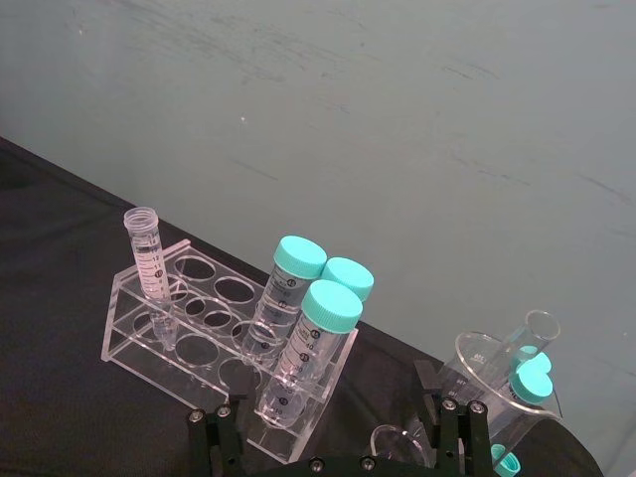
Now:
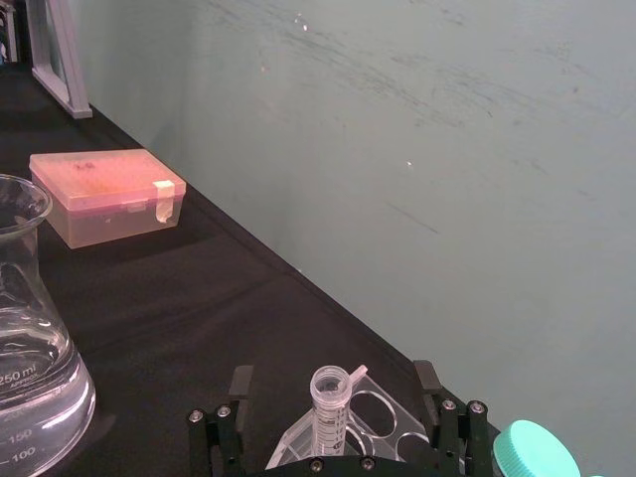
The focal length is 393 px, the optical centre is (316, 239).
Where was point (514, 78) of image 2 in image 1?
[316, 35]
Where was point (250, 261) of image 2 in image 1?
[86, 202]
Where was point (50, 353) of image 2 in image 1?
out of view
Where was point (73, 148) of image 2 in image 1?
out of view
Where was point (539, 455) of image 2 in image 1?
[301, 252]
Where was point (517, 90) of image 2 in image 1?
[320, 46]
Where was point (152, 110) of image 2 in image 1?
out of view
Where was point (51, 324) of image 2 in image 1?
out of view
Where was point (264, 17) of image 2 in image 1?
out of view
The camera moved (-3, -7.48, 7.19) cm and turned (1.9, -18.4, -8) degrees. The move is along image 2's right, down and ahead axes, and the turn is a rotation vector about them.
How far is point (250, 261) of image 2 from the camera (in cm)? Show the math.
In image 1: (86, 202)
Lens distortion: small
Without the rotation = (86, 202) rotated by (-1.9, 18.4, 8) degrees = (238, 199)
Shift in y = 199 - 261 = -62 px
Pixels from centre = 199 - 239 = -40 px
Depth = (focal length * move down - pixels from centre * move ahead) / shift = (393 * (-7.48) - (-40) * 7.19) / (-62) = (-2939.64 - (-287.6)) / (-62) = -2652.04 / (-62) = 42.8 cm
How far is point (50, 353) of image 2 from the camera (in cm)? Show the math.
In image 1: out of view, so can't triangulate
Depth ≈ 19.3 cm
